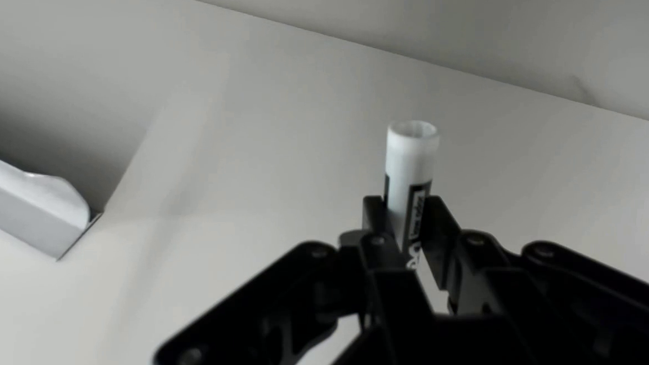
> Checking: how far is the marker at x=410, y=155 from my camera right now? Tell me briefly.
It's roughly 144mm from the lens.
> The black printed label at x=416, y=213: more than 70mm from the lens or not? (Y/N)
Y
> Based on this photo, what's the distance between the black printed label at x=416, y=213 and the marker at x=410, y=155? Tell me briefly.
Around 24mm.
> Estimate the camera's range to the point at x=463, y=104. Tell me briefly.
That's 352mm.
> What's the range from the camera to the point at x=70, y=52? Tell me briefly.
Close to 386mm.
